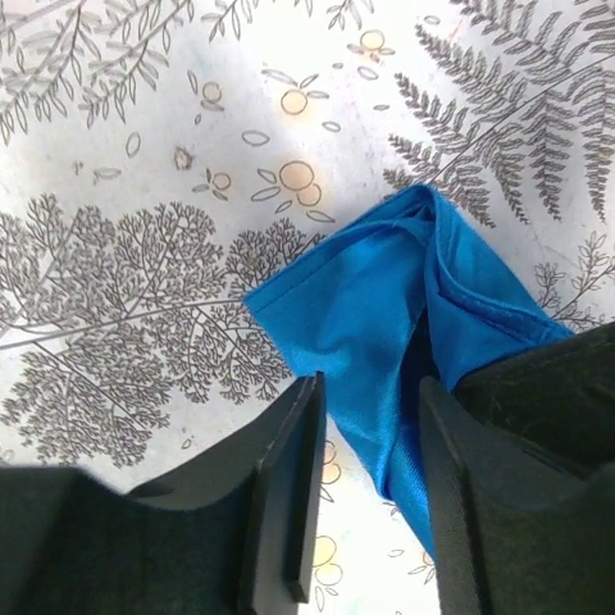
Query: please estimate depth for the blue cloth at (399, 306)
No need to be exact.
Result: Maybe 16 cm.
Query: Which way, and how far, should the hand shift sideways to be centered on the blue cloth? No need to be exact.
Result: Should be 1 cm right.
